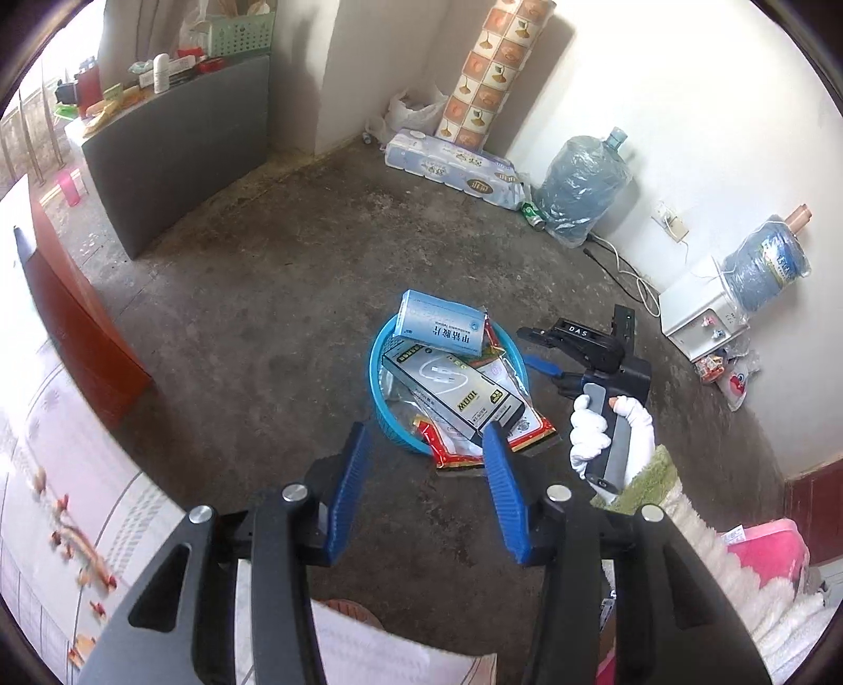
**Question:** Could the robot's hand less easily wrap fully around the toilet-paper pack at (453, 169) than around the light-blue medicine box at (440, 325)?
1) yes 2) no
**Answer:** 1) yes

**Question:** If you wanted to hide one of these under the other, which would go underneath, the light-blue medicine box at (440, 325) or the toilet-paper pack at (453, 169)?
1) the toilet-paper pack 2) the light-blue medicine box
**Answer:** 2) the light-blue medicine box

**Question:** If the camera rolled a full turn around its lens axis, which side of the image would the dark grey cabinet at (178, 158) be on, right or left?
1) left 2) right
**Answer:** 1) left

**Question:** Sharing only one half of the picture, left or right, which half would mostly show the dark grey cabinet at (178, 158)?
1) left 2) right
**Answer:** 1) left

